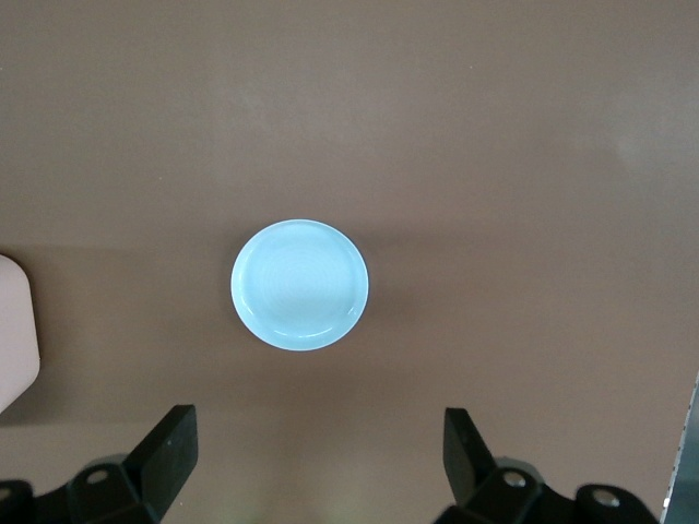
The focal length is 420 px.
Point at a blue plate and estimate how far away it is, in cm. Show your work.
Location: (299, 278)
Opposite edges: (230, 285), (367, 285)
Size in pixels = 367 − 230 = 137 px
Physical size ≈ 18.3 cm
Distance = focal length × physical size / size in pixels = 420 × 18.3 / 137 = 56.1 cm
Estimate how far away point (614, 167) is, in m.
0.592
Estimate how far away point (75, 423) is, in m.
0.603
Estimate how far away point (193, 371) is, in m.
0.602
